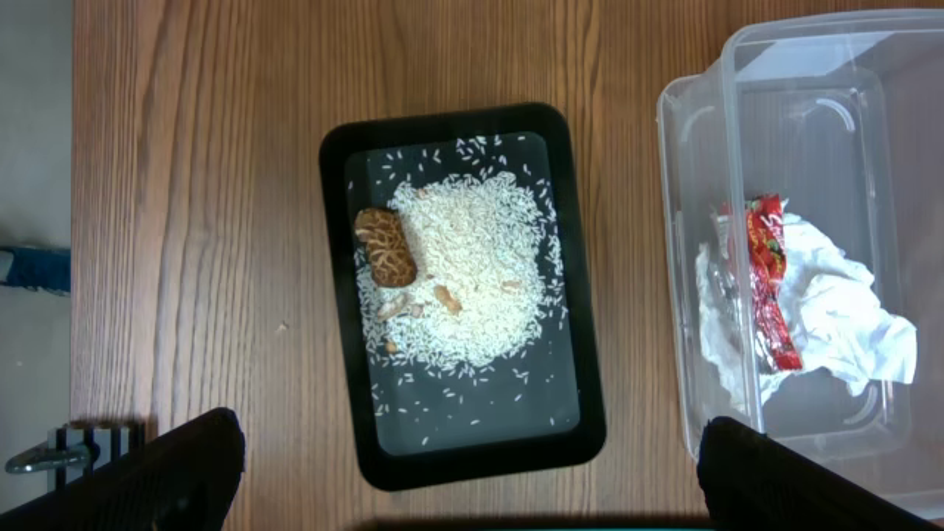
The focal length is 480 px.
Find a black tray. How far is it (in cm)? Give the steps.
Location: (539, 429)
Opposite edges: (440, 116), (485, 476)
Size in the image = sqrt((485 - 440)**2 + (476 - 116)**2) = 363 px
Physical size ~ 29.1 cm
Depth = focal length * physical size / size in the image = 480 * 29.1 / 363 = 38.5 cm
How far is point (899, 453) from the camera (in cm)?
41.0
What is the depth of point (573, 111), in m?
0.40
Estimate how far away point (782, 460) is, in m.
0.07
